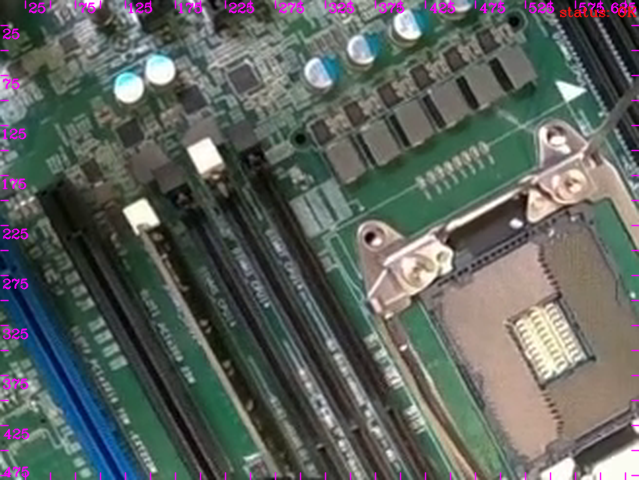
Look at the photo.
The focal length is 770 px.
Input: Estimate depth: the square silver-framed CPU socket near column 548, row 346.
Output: 215 mm
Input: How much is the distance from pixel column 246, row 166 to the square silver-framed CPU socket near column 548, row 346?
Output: 95 mm
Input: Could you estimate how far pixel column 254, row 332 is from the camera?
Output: 201 mm
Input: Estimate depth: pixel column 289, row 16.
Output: 205 mm
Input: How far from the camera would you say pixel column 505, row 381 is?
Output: 212 mm
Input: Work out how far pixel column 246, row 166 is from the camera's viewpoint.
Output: 193 mm
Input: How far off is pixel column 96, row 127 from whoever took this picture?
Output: 199 mm
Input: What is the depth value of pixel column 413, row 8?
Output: 200 mm
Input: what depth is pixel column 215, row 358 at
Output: 201 mm
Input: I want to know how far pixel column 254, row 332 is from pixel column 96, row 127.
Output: 69 mm
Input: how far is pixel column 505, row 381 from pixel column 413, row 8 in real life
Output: 101 mm
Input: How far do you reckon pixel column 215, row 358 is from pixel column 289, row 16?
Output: 93 mm
